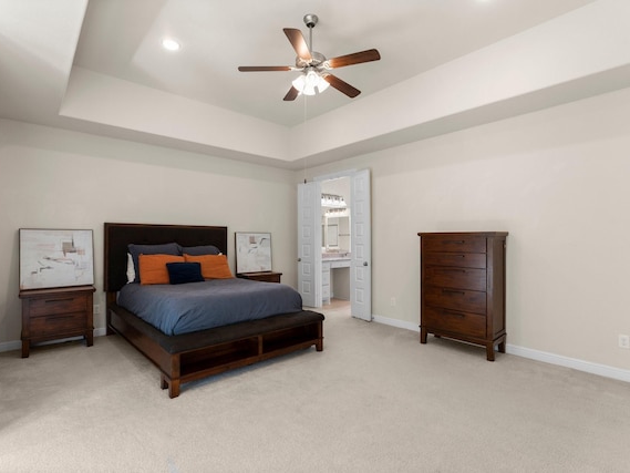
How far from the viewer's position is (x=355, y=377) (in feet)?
10.0

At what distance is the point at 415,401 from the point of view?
8.53 feet

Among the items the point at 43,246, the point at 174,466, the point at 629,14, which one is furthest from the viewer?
the point at 43,246

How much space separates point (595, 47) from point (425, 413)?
3.06m

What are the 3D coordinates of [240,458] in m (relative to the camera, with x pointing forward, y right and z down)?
(1.96, -0.41, 1.24)

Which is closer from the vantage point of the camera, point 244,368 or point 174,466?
point 174,466

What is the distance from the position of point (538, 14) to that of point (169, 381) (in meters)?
4.15

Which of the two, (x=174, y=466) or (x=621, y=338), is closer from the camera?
(x=174, y=466)

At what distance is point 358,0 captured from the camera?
268 centimetres

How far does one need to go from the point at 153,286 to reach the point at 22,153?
2045 millimetres

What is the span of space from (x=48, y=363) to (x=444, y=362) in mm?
3824

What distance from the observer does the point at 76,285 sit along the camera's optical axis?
4112 mm

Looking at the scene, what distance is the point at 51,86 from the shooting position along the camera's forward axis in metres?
3.06

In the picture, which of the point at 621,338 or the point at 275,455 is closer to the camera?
the point at 275,455

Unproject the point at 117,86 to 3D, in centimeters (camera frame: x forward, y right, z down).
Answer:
(402, -225, -171)

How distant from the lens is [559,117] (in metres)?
3.32

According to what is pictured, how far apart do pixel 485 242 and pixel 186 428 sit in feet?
10.0

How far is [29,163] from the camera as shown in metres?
3.96

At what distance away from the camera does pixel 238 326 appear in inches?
128

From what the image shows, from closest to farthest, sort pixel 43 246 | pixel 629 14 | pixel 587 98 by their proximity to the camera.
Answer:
pixel 629 14, pixel 587 98, pixel 43 246

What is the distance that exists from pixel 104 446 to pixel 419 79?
4.23 m

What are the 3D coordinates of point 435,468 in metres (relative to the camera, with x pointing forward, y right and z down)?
(1.86, 0.65, 1.24)

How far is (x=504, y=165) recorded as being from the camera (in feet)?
12.2
